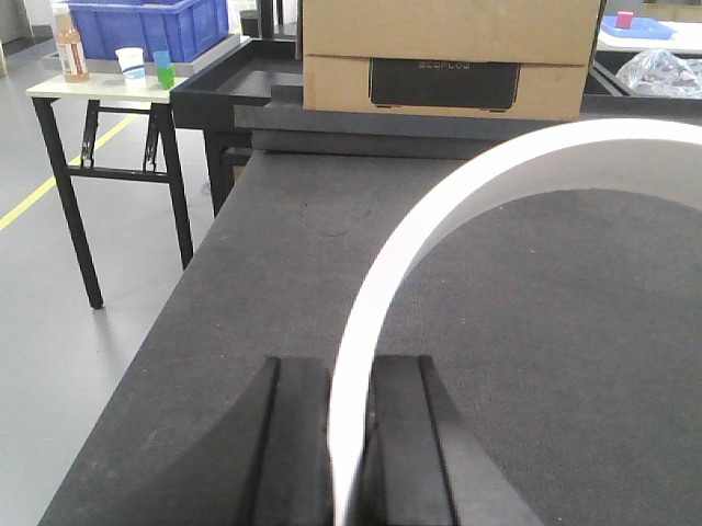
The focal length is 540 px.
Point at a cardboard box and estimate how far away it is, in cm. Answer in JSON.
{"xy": [450, 56], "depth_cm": 94.5}
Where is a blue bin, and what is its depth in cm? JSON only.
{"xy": [144, 24], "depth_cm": 167.3}
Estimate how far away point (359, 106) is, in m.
0.997
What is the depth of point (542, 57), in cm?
93.6
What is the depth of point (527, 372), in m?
0.529
